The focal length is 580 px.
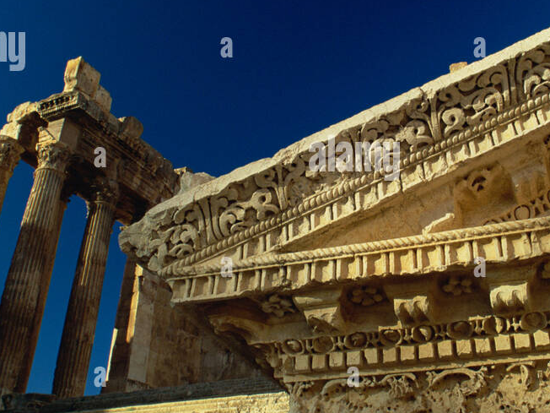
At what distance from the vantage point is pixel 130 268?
24564mm

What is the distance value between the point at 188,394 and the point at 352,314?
10026mm

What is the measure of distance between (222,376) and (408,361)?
68.9 feet

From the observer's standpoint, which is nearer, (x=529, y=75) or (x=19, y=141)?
(x=529, y=75)

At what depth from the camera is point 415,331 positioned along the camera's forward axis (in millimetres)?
3257

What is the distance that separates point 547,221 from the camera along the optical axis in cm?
289

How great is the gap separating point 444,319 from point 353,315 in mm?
543

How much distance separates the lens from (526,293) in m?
2.92

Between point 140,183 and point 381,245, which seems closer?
point 381,245

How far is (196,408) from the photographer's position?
9841mm

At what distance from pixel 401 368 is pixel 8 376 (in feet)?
54.5

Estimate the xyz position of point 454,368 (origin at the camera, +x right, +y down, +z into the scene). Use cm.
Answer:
(101, 91, 317)

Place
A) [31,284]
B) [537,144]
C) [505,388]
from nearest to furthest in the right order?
[505,388], [537,144], [31,284]

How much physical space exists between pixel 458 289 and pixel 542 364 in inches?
23.6

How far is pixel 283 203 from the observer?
151 inches

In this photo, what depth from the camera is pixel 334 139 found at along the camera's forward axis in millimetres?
3825

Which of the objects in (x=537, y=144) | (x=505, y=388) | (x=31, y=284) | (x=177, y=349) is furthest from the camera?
(x=177, y=349)

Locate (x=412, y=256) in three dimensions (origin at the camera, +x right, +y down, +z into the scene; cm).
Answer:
(76, 27, 313)

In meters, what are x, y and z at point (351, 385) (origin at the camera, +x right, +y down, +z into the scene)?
(0.45, 1.05, 3.38)

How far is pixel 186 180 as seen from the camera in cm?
438

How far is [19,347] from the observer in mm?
17932

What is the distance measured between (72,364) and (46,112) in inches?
336

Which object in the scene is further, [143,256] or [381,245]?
[143,256]
